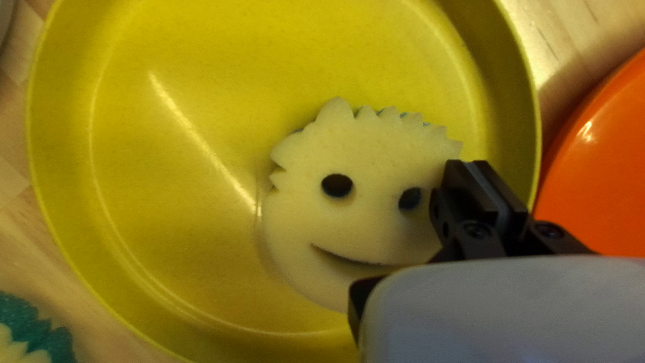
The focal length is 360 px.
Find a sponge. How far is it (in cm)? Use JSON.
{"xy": [363, 228], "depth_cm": 16.9}
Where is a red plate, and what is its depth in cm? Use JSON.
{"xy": [604, 175], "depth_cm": 20.7}
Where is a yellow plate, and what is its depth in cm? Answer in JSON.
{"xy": [168, 167], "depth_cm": 19.7}
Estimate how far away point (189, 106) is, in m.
0.190
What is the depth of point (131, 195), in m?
0.199
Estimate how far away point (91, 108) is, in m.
0.187
